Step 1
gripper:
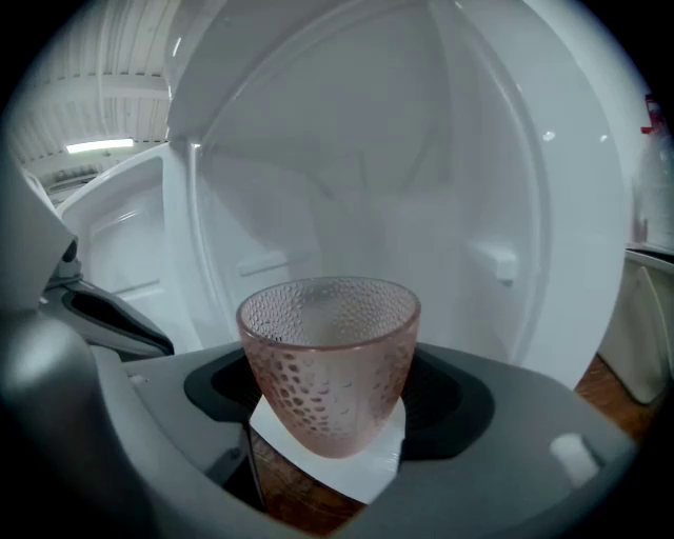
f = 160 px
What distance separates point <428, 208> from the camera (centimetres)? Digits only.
18.0
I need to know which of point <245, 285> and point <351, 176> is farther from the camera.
point <351, 176>
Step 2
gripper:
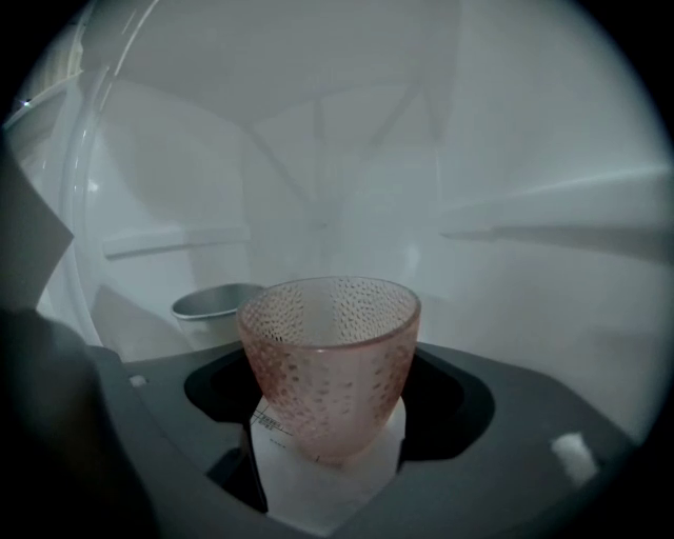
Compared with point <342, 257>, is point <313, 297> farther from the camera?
no
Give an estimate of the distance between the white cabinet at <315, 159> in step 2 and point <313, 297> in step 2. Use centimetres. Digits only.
13.2
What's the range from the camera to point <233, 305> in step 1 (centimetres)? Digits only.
17.5
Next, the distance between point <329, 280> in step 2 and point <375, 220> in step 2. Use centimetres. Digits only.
7.7
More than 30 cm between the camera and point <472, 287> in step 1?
no
